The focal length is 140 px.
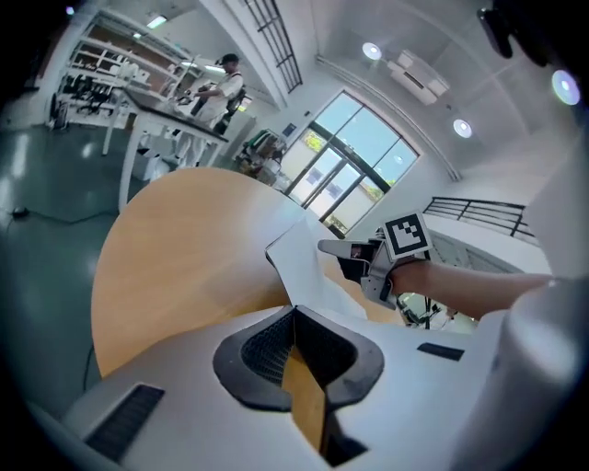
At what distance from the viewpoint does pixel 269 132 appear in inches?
142.83

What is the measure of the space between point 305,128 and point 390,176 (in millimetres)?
3059

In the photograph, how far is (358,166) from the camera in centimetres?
376.6

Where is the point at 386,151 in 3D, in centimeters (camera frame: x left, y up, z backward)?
(-292.3, 270.4, -339.3)

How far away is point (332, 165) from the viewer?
156.42 inches

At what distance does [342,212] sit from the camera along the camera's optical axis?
14.052 feet

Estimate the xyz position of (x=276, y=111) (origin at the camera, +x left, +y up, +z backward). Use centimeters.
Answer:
(52.1, 413.5, -357.6)

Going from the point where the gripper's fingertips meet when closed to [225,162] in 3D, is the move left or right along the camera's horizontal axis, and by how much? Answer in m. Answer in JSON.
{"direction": "left", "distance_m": 1.880}

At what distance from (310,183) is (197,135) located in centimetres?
392.6

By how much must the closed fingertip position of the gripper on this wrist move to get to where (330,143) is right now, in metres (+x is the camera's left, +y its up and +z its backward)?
(-1.184, 3.003, -3.645)

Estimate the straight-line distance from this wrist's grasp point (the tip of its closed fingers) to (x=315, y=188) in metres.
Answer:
4.582

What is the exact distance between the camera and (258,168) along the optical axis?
12.951ft

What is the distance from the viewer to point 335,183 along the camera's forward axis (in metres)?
4.113

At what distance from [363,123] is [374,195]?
234.0cm

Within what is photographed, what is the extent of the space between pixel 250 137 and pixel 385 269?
537.3 centimetres

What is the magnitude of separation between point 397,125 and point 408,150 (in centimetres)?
85.2

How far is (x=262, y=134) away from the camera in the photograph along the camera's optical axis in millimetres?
3585

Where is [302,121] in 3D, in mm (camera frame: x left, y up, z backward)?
(-303, 3624, -3557)

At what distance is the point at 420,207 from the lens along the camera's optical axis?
336.9 cm

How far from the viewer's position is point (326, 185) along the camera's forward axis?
419.5cm

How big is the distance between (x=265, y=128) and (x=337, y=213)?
3698 mm
